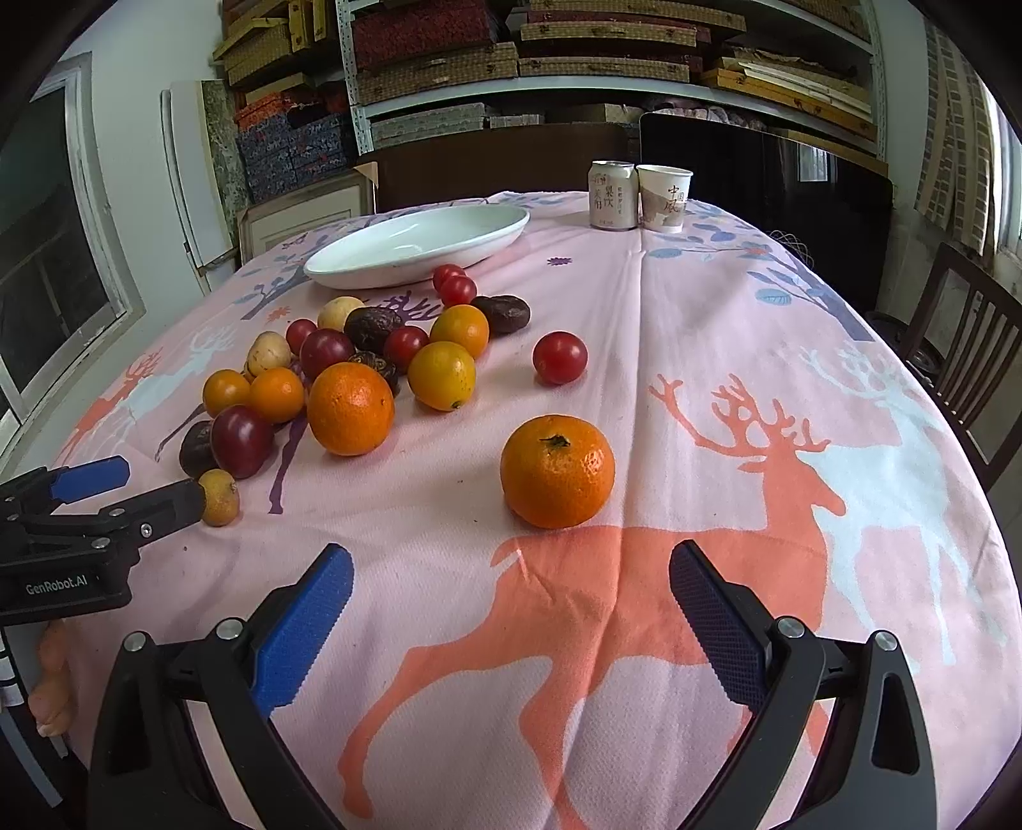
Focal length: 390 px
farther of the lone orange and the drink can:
The drink can
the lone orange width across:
4.2 centimetres
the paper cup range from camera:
38.7 centimetres
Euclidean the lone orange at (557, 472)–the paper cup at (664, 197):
42.6 centimetres
